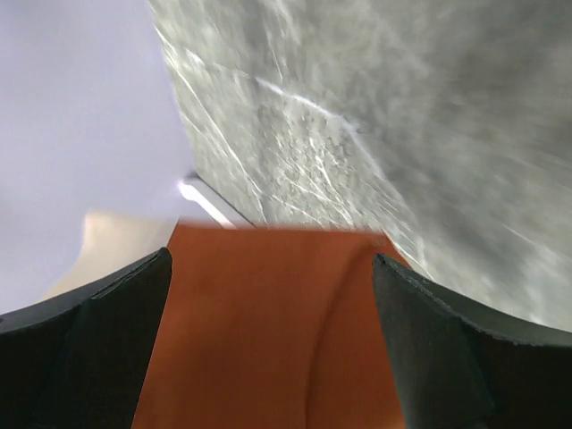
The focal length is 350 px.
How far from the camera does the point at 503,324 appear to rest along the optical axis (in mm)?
74

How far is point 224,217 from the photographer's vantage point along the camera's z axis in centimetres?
48.8

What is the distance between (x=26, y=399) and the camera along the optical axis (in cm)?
6.9

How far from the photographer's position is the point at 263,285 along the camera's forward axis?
0.176 meters

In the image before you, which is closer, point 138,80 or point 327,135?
point 327,135

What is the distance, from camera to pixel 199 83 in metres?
0.356

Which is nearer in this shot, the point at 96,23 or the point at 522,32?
the point at 522,32

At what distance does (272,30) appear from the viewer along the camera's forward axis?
0.232 meters

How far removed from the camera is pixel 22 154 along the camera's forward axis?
36.2cm

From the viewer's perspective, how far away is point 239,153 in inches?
14.89

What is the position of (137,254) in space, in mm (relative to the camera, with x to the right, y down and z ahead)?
(-86, 22, 204)

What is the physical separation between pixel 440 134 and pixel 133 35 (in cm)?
32.8

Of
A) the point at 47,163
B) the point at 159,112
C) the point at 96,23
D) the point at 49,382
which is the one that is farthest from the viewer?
the point at 159,112

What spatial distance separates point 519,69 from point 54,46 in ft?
1.215

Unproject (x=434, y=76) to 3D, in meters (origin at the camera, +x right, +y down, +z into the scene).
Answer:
(0.071, -0.067, 0.165)

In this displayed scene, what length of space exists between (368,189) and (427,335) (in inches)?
6.60

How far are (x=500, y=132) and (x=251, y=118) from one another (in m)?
0.212

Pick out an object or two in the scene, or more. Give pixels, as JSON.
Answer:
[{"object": "hanging underwear", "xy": [269, 331]}]
